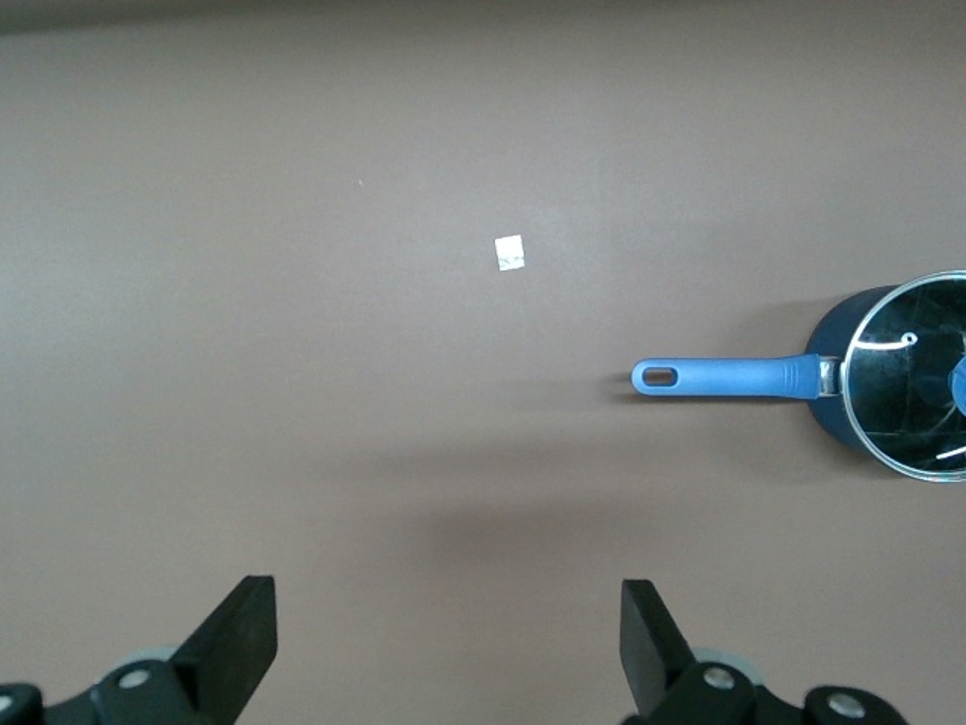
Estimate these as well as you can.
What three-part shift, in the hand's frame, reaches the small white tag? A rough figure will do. Right: 0.03 meters; up: 0.15 meters; forward: 0.41 meters
